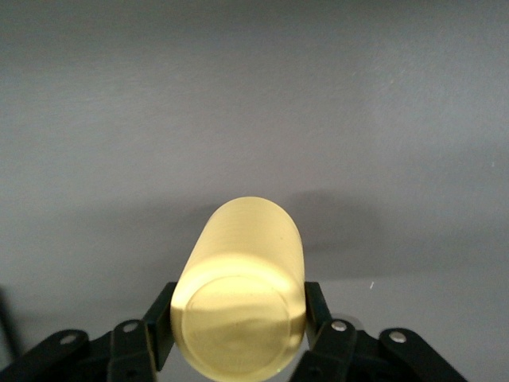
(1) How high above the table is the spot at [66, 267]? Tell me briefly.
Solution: Its height is 0.0 centimetres.
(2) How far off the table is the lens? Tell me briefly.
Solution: It's 26.1 centimetres up.
